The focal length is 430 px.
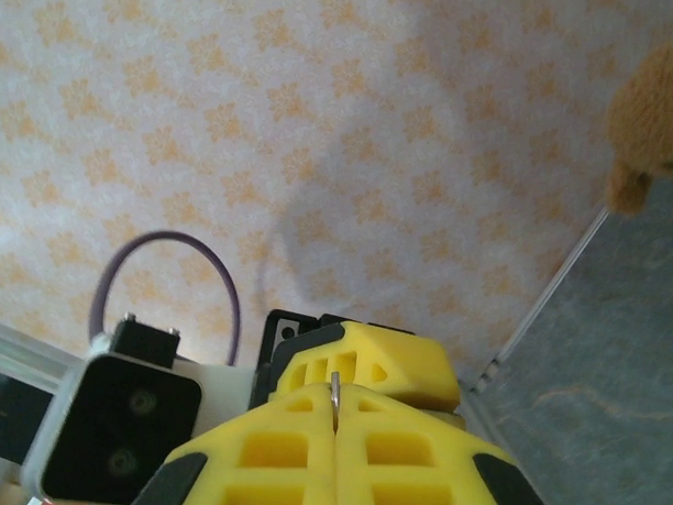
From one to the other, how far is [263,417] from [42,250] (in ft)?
2.35

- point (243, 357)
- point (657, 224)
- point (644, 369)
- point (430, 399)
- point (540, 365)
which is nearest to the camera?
point (430, 399)

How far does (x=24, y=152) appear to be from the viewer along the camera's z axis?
60.5cm

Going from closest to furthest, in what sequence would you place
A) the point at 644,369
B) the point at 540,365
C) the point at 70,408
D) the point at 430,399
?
the point at 430,399 → the point at 70,408 → the point at 644,369 → the point at 540,365

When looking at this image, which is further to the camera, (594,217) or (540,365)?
(594,217)

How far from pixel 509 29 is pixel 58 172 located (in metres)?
0.68

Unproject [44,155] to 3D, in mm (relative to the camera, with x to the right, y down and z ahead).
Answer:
(-417, -138, 608)

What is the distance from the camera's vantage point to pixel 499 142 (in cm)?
64.3

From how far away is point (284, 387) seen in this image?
14.6 cm

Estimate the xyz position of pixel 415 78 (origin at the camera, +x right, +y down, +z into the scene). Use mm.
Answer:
(113, -249, 610)

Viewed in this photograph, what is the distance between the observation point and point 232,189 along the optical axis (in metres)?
0.64

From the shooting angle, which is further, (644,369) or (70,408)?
(644,369)

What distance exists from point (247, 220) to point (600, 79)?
568mm

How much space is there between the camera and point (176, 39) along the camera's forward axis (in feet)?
1.89

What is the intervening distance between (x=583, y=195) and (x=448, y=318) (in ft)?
0.95

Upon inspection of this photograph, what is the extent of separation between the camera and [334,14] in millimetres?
580

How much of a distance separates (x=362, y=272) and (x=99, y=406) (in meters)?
0.56

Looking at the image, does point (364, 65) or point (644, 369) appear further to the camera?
point (364, 65)

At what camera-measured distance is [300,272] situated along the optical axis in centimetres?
67.9

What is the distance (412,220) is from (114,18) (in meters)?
0.50

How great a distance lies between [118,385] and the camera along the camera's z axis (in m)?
0.14

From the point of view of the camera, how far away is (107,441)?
0.434 feet

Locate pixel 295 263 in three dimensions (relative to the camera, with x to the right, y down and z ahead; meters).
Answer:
(-0.064, 0.017, 0.675)
